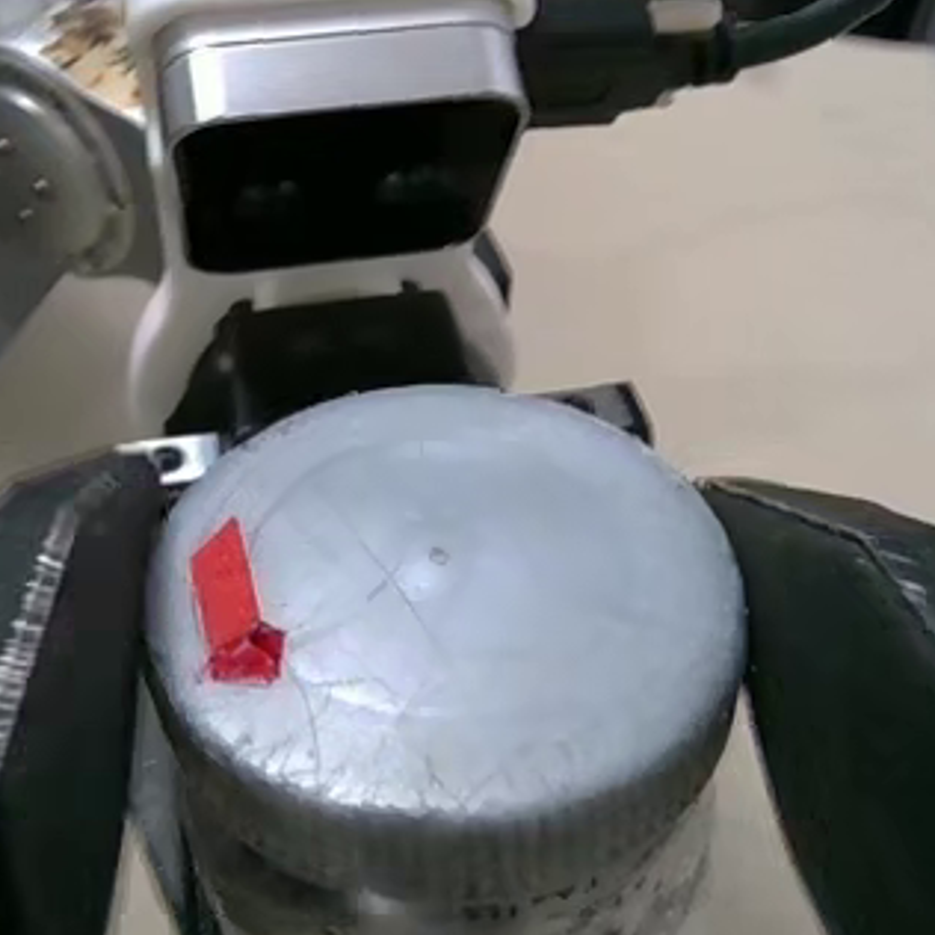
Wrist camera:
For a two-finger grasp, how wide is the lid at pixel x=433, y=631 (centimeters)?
About 4.5 cm.
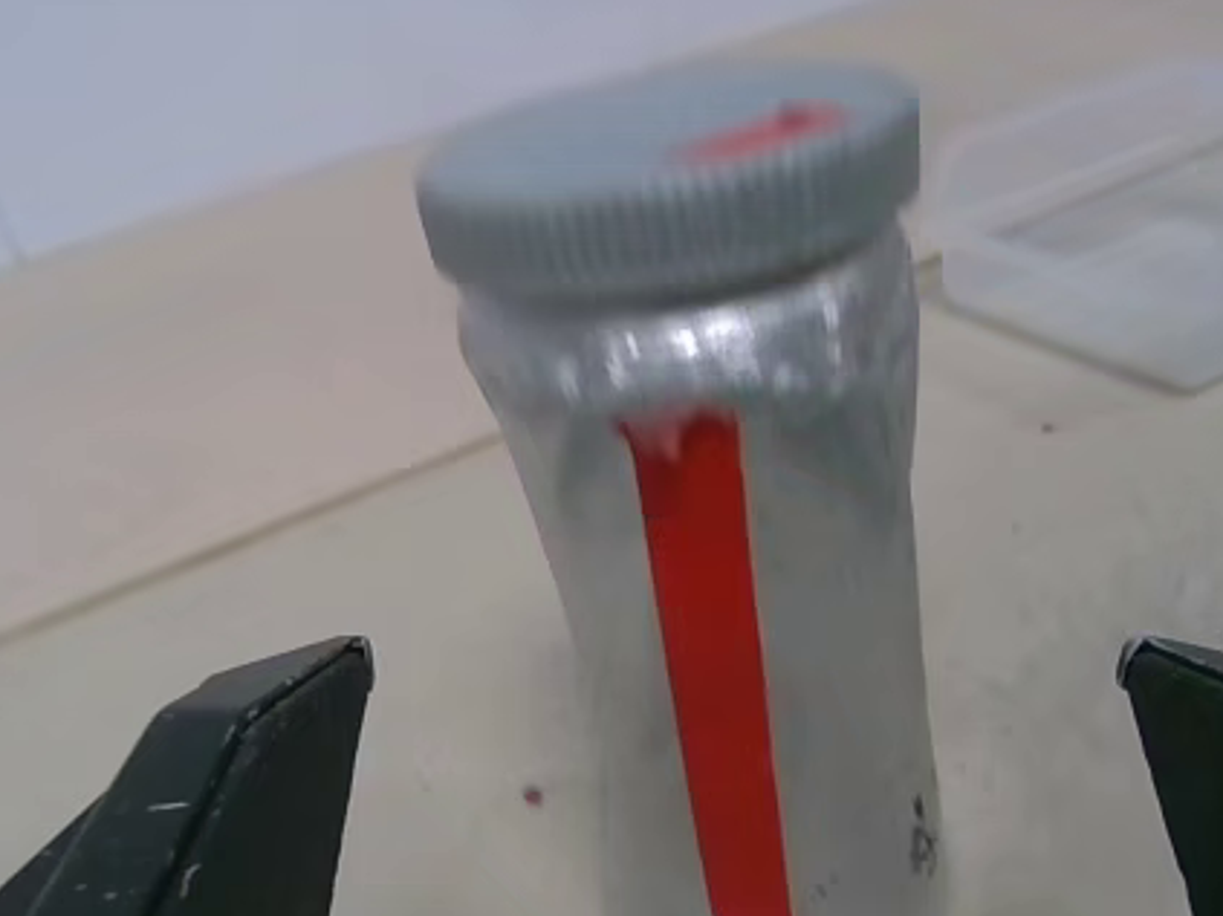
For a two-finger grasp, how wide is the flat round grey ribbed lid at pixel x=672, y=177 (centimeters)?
About 1.9 cm.
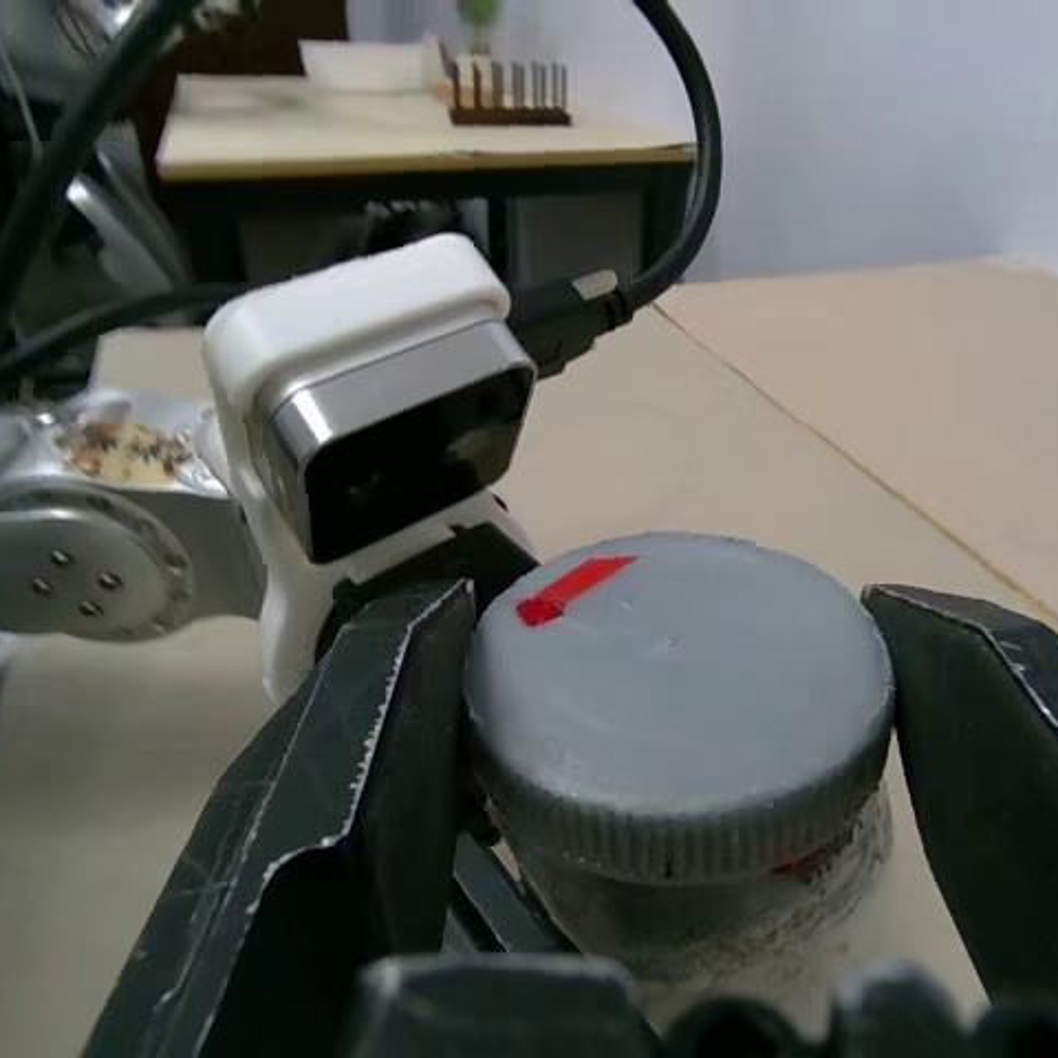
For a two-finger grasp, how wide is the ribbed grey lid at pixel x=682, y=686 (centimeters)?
About 4.3 cm.
